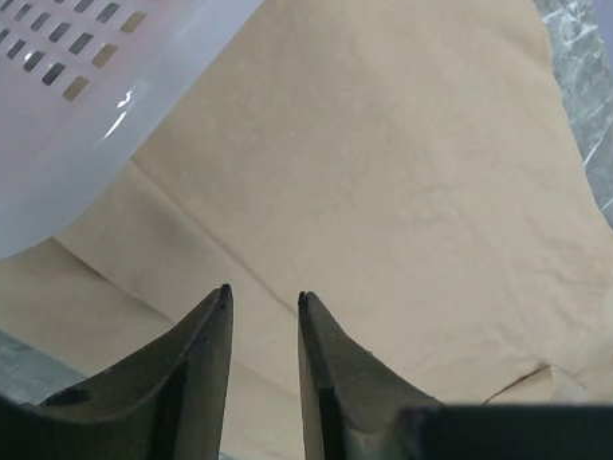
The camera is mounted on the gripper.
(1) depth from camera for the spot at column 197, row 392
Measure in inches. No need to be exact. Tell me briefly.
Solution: 4 inches or so.
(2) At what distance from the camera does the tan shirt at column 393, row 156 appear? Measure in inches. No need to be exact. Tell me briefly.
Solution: Roughly 12 inches from the viewpoint.
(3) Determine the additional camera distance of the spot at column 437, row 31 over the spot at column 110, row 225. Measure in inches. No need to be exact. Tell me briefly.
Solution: Close to 3 inches.
